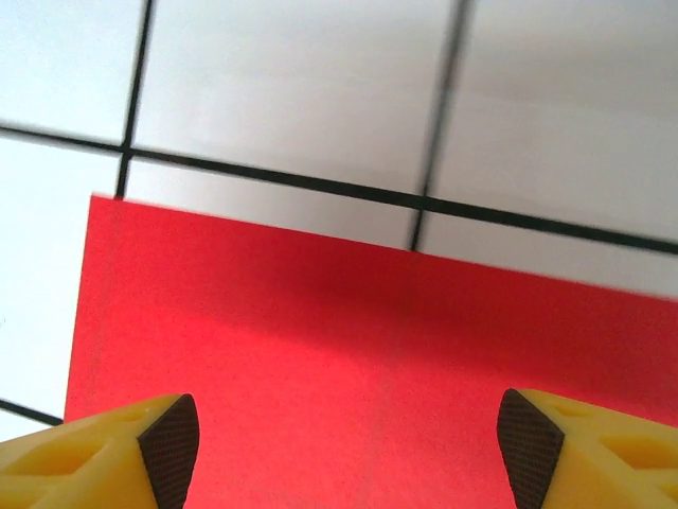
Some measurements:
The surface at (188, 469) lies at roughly 0.089 m from the camera.
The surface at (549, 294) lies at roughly 0.116 m from the camera.
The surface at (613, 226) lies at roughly 0.112 m from the camera.
